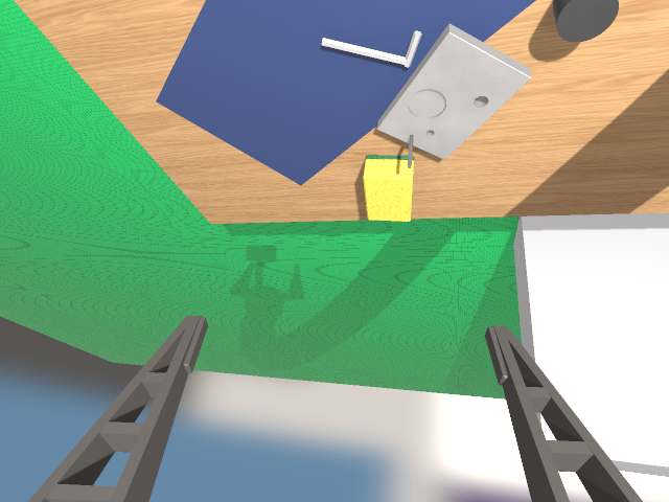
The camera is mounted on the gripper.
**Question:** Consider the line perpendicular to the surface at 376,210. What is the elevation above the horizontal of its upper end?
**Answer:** approx. 90 deg

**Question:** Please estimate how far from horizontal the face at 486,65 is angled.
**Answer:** approx. 0 deg

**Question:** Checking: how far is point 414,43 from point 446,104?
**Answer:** approx. 3in

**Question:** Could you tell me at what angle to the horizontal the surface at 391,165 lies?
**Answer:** approx. 88 deg

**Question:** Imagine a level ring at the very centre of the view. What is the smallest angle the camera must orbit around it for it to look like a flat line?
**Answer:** approx. 29 deg

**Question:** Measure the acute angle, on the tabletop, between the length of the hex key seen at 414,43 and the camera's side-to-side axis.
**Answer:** approx. 9 deg

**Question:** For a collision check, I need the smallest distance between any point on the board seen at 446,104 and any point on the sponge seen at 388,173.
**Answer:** approx. 1in

